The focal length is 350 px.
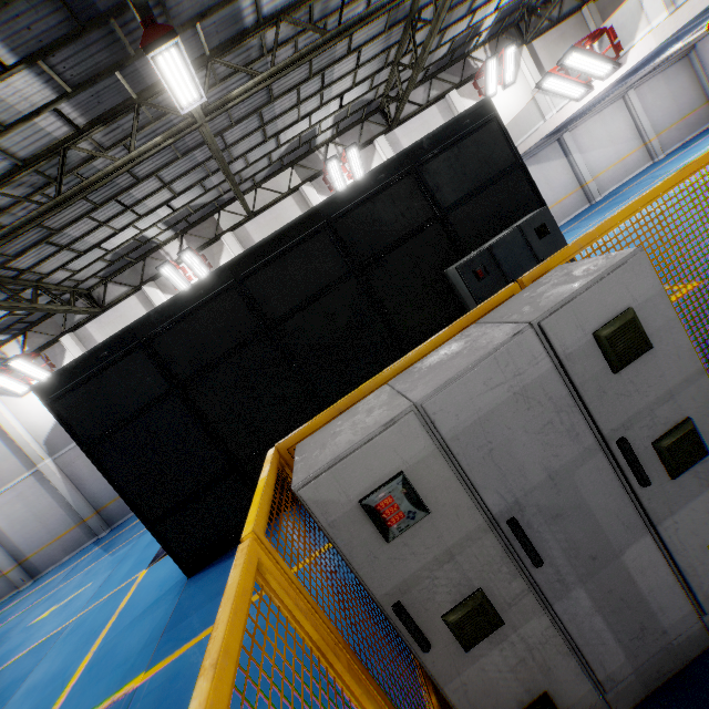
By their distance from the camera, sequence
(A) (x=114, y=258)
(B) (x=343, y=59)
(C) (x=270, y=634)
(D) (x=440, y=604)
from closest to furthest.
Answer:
(D) (x=440, y=604), (C) (x=270, y=634), (B) (x=343, y=59), (A) (x=114, y=258)

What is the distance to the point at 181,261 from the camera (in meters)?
15.5

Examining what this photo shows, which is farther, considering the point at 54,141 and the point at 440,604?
the point at 54,141

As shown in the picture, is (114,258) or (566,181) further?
(566,181)

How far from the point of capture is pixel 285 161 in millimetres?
15375

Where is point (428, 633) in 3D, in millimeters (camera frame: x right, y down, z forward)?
(368, 1392, 1771)

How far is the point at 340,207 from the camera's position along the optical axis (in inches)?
261

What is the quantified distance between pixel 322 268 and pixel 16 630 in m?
14.3

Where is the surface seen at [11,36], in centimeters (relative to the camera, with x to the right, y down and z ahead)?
(-548, -509, 566)

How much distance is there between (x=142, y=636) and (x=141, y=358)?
4684mm

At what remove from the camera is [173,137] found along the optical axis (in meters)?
8.12

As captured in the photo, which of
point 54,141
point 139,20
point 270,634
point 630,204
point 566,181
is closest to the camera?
point 630,204

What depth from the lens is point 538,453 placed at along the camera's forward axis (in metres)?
1.77

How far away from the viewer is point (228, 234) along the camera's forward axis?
50.6 feet

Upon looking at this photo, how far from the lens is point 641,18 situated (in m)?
9.20

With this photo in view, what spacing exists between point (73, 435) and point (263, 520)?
6.79 metres

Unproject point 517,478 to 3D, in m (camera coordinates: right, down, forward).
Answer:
(0.81, 0.61, 1.76)

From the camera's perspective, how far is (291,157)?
15.5 m

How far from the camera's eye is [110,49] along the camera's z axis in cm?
676

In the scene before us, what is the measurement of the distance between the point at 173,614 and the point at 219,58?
1147cm

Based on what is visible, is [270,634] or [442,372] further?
[270,634]

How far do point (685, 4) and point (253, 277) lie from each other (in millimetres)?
11969

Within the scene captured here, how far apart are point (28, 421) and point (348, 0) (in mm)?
19320
